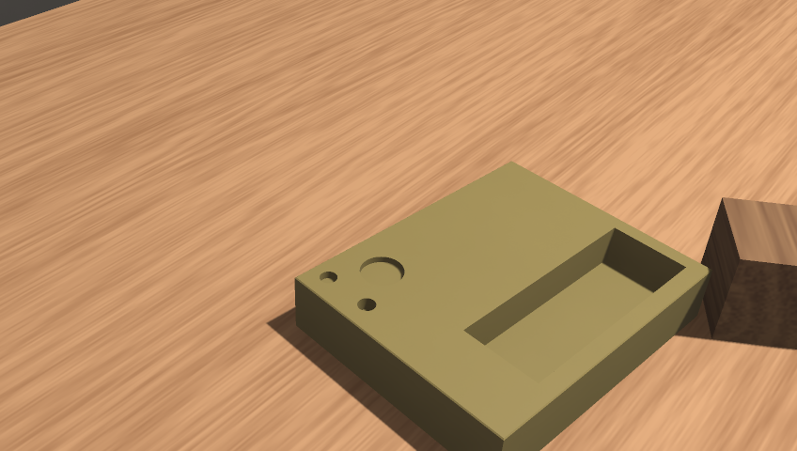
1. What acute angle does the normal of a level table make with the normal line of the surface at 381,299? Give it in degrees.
1
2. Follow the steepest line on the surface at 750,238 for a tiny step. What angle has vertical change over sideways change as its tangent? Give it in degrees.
0
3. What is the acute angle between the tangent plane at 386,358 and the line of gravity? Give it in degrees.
0
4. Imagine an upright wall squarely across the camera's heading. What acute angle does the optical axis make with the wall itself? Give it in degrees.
53
